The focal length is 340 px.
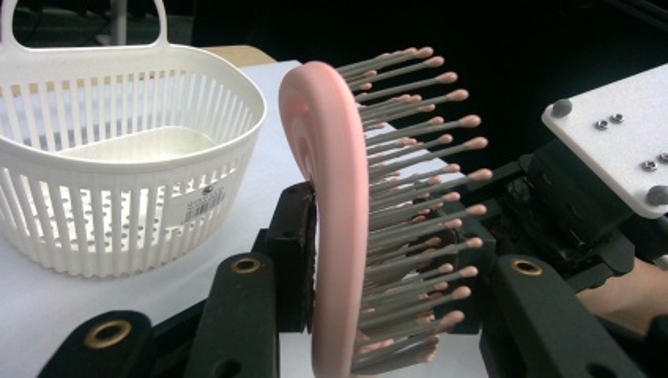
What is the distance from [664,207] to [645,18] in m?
1.186

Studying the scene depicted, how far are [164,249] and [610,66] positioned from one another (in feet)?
4.130

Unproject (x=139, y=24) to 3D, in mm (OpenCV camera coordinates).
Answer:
(-1076, -911, 1874)

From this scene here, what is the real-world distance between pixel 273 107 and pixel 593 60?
1.047 metres

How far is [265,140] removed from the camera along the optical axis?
0.397 meters

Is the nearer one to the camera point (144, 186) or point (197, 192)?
point (144, 186)

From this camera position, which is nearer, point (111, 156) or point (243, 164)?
point (243, 164)

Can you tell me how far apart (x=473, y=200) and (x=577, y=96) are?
0.069 m

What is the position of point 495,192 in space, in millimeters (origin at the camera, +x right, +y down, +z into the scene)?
(86, 2, 183)

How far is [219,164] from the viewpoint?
0.198m

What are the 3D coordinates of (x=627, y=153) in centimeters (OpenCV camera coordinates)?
(10.3, -1.3, 11.9)

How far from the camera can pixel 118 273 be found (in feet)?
0.694

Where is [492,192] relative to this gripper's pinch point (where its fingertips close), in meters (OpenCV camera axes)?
(0.075, -0.005, 0.070)

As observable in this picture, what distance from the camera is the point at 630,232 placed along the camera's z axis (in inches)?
5.37

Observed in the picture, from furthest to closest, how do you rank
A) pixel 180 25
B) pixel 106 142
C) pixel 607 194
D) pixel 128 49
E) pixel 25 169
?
pixel 180 25 → pixel 106 142 → pixel 128 49 → pixel 25 169 → pixel 607 194

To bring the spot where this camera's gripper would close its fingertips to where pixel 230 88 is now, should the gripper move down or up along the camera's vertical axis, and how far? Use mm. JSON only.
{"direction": "up", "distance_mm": 87}

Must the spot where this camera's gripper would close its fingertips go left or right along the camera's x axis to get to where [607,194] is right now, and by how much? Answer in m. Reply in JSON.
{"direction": "right", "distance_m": 0.092}

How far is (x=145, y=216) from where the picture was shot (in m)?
0.187

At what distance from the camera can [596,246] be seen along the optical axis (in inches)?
6.03

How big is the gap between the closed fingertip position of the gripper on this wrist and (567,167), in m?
0.088

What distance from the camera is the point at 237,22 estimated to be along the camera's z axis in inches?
57.68

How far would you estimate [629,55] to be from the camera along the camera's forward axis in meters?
0.957

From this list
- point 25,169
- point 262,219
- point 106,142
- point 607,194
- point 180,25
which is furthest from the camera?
point 180,25

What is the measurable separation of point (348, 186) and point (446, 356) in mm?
265

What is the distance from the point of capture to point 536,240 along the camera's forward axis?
0.532 feet

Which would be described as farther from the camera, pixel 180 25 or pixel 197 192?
pixel 180 25

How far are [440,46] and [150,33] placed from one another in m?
1.547
